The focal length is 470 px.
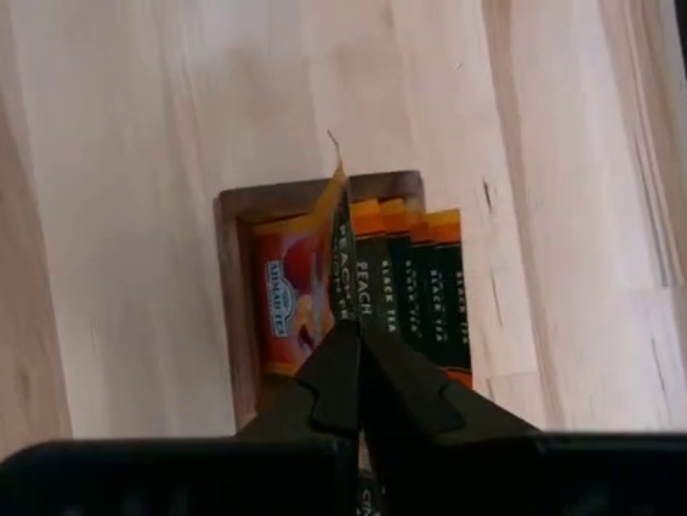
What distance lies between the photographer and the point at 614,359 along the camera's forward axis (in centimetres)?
23.0

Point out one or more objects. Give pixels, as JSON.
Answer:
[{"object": "orange sachet", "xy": [308, 293]}]

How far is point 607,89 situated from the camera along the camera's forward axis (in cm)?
23.6

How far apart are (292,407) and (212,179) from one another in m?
0.172

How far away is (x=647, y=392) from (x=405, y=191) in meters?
0.167

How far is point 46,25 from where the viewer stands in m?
0.212

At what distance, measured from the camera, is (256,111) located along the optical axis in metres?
0.221

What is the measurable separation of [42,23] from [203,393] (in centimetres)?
19.1

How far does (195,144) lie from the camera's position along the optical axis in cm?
21.8

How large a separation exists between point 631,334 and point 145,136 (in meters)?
0.251

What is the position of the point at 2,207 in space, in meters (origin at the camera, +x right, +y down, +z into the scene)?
(-0.160, -0.024, 0.208)

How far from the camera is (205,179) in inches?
8.57

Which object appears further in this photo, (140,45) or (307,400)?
(140,45)

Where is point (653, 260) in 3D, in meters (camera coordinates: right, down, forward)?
(0.149, 0.001, 0.233)

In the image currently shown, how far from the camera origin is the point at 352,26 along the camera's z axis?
0.226 meters

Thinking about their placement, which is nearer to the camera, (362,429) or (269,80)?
(362,429)

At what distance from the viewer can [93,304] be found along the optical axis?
0.692ft

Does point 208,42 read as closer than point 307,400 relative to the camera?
No
